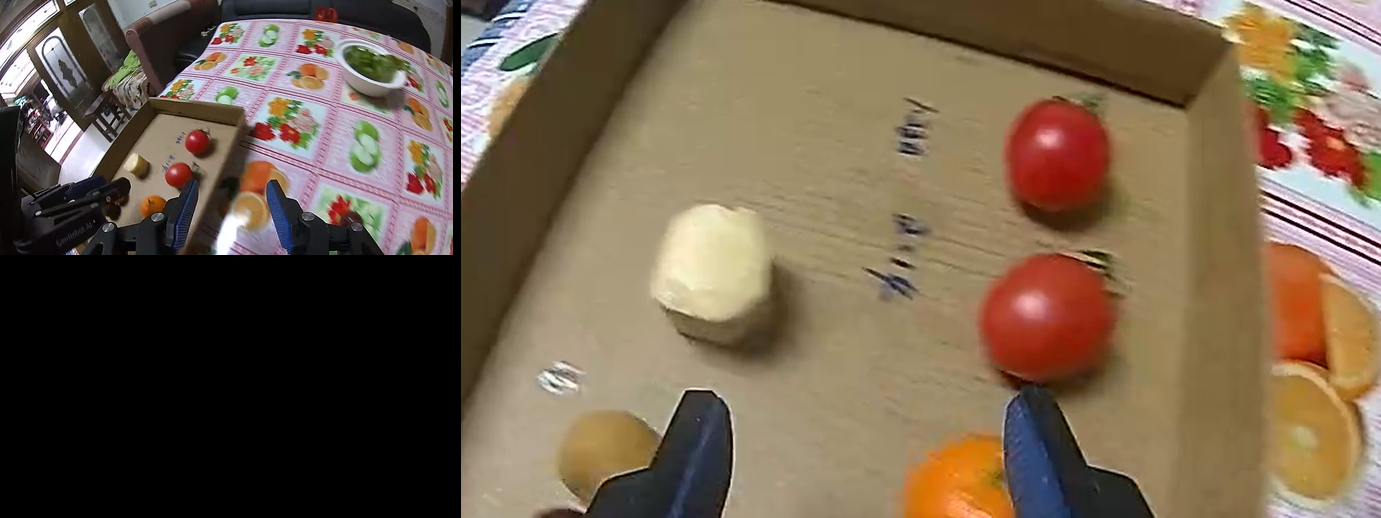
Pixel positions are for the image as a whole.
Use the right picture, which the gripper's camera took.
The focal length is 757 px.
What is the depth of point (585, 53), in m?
0.22
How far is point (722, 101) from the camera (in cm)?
24.2
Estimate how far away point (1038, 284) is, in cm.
18.2
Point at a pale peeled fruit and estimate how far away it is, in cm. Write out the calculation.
Position in the image: (715, 275)
Edges: (655, 259), (777, 289)
Size in the image = sqrt((777 - 655)^2 + (289 - 259)^2) = 126 px
Actual size: about 3.1 cm
Distance = focal length * actual size / size in the image = 757 * 3.1 / 126 = 18.6 cm
